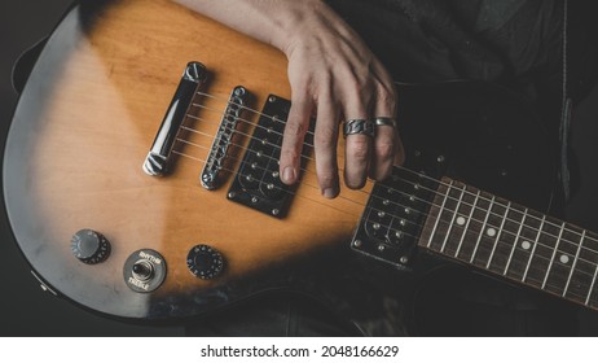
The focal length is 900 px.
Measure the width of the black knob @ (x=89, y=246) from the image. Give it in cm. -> 3.2 centimetres
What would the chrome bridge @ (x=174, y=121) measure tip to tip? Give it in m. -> 0.098 metres
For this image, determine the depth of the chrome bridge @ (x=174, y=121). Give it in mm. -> 719 millimetres
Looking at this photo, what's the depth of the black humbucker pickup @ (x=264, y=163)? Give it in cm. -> 72.3 centimetres
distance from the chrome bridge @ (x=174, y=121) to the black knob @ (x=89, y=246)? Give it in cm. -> 11.9 centimetres
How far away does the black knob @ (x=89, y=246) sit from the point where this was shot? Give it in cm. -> 69.8 centimetres
